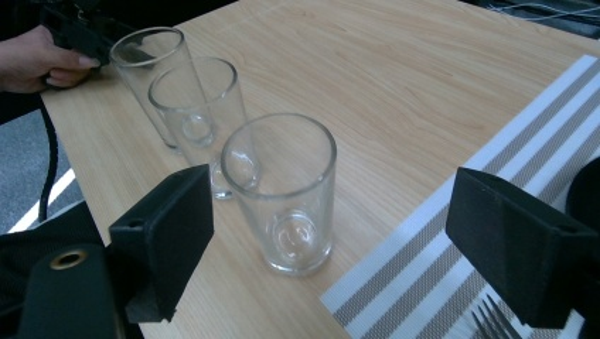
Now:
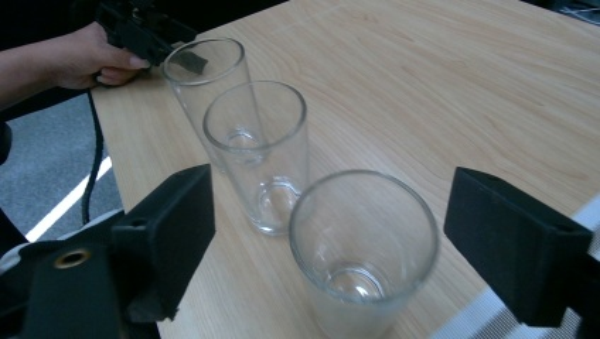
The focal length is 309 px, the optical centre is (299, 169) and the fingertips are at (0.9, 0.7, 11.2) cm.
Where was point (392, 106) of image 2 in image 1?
[328, 85]
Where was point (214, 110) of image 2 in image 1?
[158, 83]
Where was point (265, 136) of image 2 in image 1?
[212, 115]
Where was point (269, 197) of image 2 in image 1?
[220, 169]
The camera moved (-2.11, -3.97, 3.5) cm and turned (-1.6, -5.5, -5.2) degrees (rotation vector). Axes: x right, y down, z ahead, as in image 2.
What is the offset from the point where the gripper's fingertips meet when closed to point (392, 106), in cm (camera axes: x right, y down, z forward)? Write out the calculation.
Same point in image 1: (328, 85)
Lens distortion: small
With the camera's turn undone = (328, 85) rotated by (1.6, 5.5, 5.2) degrees = (367, 79)
Parallax in y = 79 - 106 = -27 px
Pixels from centre = 79 - 169 = -90 px
Depth = (focal length * move down - pixels from centre * move ahead) / parallax = (309 * (-3.97) - (-90) * 3.5) / (-27) = (-1226.73 - (-315)) / (-27) = -911.73 / (-27) = 33.8 cm
Right of the camera = (x - centre x) * depth / focal length = (392 - 299) * 33.8 / 309 = 10.2 cm
Down from the camera = (y - centre y) * depth / focal length = (106 - 169) * 33.8 / 309 = -6.9 cm
From the fingertips = (right, down, depth) - fingertips = (10.2, -6.9, 33.8) - (0.9, 0.7, 11.2) = (9.3, -7.6, 22.6) cm
Between the fingers? no
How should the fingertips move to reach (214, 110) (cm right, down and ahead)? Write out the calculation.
Same point in image 1: (158, 83)
Lens distortion: small
With the camera's turn undone = (158, 83) rotated by (1.6, 5.5, 5.2) degrees = (200, 66)
Parallax in y = 66 - 110 = -44 px
Pixels from centre = 66 - 169 = -103 px
Depth = (focal length * move down - pixels from centre * move ahead) / parallax = (309 * (-3.97) - (-103) * 3.5) / (-44) = (-1226.73 - (-360.5)) / (-44) = -866.23 / (-44) = 19.7 cm
Right of the camera = (x - centre x) * depth / focal length = (214 - 299) * 19.7 / 309 = -5.4 cm
Down from the camera = (y - centre y) * depth / focal length = (110 - 169) * 19.7 / 309 = -3.8 cm
From the fingertips = (right, down, depth) - fingertips = (-5.4, -3.8, 19.7) - (0.9, 0.7, 11.2) = (-6.3, -4.5, 8.5) cm
Between the fingers? no
